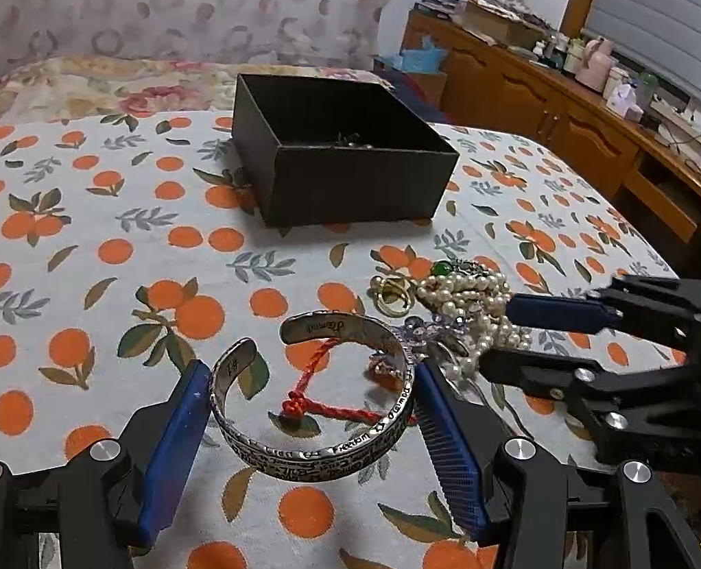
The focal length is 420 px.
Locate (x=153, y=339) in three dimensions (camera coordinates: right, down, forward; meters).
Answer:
(-0.090, 0.026, 0.179)

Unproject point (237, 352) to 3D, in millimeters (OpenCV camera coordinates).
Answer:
(-36, 22, 131)

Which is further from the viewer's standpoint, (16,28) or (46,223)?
(16,28)

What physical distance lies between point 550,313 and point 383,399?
94mm

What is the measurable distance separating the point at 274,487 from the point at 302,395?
4.3 cm

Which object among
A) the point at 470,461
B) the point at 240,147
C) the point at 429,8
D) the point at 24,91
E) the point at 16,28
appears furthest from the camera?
the point at 429,8

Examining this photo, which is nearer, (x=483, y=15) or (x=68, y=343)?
(x=68, y=343)

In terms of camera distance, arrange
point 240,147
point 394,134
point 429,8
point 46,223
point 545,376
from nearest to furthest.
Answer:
point 545,376 → point 46,223 → point 240,147 → point 394,134 → point 429,8

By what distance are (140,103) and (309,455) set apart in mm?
1149

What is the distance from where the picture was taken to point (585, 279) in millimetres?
310

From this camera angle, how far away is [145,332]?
0.180 m

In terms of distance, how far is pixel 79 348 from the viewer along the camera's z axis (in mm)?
163

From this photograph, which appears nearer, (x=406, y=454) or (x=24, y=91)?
(x=406, y=454)

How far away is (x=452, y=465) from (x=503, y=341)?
0.504 ft

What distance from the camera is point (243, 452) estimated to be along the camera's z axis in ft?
0.334

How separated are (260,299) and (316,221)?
0.247ft

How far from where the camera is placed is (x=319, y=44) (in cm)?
196.0

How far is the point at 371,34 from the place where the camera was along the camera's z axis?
200.6cm

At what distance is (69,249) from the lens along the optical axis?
200 millimetres

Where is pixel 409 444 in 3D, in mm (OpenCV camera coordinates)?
(27, 71, 176)

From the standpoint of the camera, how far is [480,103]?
1726mm

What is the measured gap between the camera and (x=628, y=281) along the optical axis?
0.196 metres

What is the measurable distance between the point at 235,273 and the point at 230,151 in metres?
0.139
